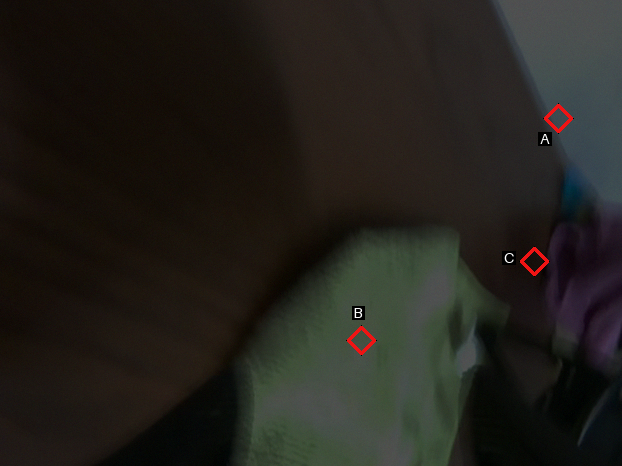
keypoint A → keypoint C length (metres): 0.187
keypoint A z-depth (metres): 0.497
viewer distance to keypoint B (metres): 0.214
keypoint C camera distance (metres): 0.447
